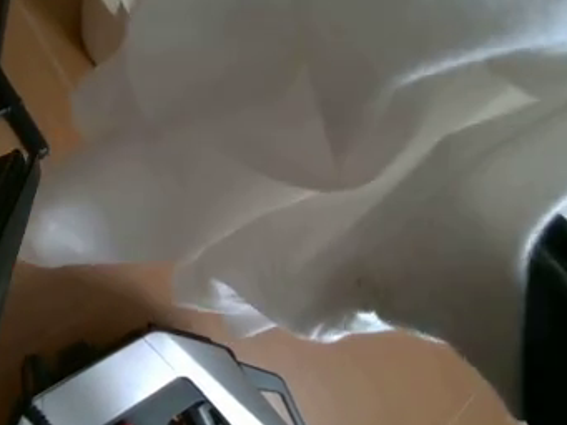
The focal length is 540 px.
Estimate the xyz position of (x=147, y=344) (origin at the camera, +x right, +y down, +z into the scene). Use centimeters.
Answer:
(-22.8, 22.0, 88.5)

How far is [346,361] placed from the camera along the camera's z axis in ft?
4.454

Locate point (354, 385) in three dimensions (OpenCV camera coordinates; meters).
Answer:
(0.163, 0.415, 1.359)

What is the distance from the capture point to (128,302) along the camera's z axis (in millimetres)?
1116

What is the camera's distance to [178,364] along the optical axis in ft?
2.969

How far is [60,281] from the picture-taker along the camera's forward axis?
104.8 cm

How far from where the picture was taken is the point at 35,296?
1.021m

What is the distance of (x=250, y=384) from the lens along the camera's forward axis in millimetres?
976

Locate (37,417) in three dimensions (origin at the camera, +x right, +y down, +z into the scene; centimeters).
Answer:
(-37.8, 31.7, 79.1)

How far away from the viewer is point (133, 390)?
2.843 feet

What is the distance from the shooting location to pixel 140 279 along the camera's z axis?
113.4cm

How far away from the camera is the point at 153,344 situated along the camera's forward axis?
88.9cm
